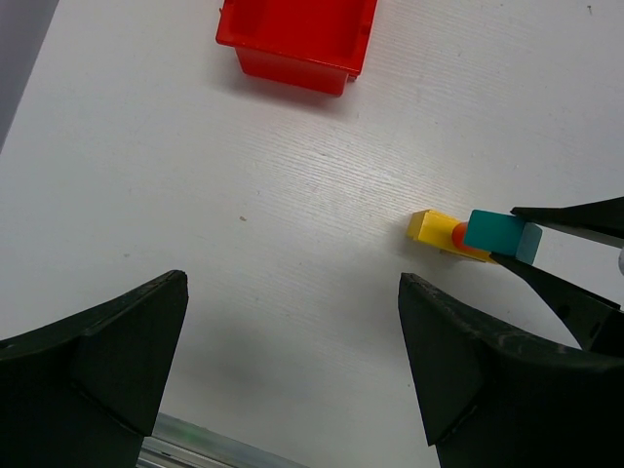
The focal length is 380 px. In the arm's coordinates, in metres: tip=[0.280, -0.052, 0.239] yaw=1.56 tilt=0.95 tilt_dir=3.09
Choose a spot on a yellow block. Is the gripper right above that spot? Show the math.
Yellow block: pixel (431, 227)
Where the gripper would land: (288, 269)
Offset right in the image ~ 0.118 m
Offset up in the image ~ 0.035 m
Image right, in the arm's axes = (cos(yaw), sin(yaw)) = (cos(1.56), sin(1.56)) = (0.011, 1.000)
Image up, in the arm's axes = (-sin(yaw), cos(yaw)) = (-1.000, 0.011)
Move = offset right * image right + offset up * image up = 0.118 * (0.011, 1.000) + 0.035 * (-1.000, 0.011) = (-0.034, 0.118) m
New position = tip + move = (0.280, -0.052) + (-0.034, 0.118) = (0.246, 0.066) m
Distance to move = sqrt((-0.034)**2 + 0.118**2) = 0.123 m
Lined up (within 0.02 m)? 0.123 >= 0.02, so no
